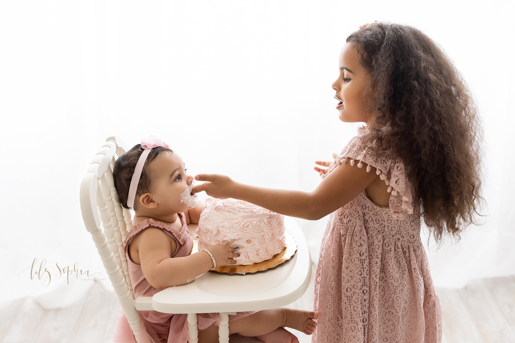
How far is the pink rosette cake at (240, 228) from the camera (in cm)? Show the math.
Edge pixels: (196, 230), (284, 230)
Real size ≈ 20.6 cm
Size in the image = 284 − 196 = 88 px
Focal length ≈ 430 px
Depth = focal length × real size / size in the image = 430 × 20.6 / 88 = 100.7 cm
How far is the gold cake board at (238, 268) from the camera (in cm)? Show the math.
Edge pixels: (191, 253), (297, 249)
Real size ≈ 24.7 cm
Size in the image = √((297 − 191)² + (253 − 249)²) = 106 px
Depth = focal length × real size / size in the image = 430 × 24.7 / 106 = 100.2 cm
